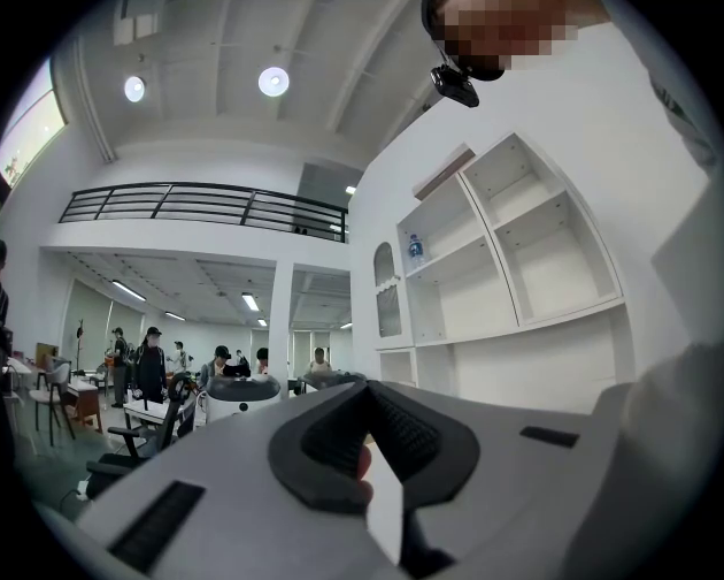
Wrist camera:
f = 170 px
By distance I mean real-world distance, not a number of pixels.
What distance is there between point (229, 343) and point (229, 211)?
about 4.51 metres
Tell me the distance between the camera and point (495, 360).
about 0.63 metres
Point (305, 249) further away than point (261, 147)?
nope
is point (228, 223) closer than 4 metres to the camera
yep
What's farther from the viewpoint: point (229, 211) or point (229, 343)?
point (229, 343)
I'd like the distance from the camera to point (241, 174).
about 2.41 metres
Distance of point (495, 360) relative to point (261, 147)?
about 4.51 metres
